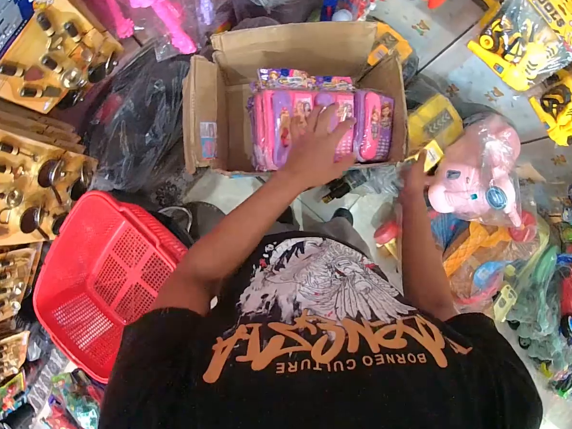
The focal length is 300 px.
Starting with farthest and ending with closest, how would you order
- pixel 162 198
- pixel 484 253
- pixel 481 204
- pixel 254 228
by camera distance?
pixel 162 198
pixel 484 253
pixel 481 204
pixel 254 228

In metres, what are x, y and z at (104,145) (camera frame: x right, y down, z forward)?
(-0.598, -0.220, 0.822)

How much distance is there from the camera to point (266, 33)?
1.950 ft

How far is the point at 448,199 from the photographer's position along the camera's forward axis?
1.004 metres

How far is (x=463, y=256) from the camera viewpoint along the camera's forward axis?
1.059 metres

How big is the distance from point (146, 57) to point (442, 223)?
135.4 cm

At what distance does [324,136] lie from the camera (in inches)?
19.55

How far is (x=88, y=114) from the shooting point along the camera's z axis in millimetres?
861

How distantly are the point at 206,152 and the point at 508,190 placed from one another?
89.4 centimetres

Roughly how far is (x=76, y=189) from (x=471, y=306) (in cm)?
150.1

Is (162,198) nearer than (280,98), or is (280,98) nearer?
(280,98)

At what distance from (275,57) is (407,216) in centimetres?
52.2

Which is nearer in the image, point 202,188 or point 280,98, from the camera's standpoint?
point 280,98

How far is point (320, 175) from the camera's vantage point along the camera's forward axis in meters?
0.490

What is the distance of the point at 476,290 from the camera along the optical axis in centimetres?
101.9

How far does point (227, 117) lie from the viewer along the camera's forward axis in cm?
80.3

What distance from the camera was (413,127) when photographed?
1.094 m

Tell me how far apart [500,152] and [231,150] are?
33.49 inches

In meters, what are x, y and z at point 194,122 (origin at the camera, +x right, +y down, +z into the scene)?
(-0.202, -0.200, 0.604)

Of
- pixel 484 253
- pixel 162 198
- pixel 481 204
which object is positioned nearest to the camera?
pixel 481 204

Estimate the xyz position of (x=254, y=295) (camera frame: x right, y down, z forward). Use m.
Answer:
(-0.038, 0.100, 0.354)

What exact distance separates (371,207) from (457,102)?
0.720 m

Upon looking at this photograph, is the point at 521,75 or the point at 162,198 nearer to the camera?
the point at 521,75
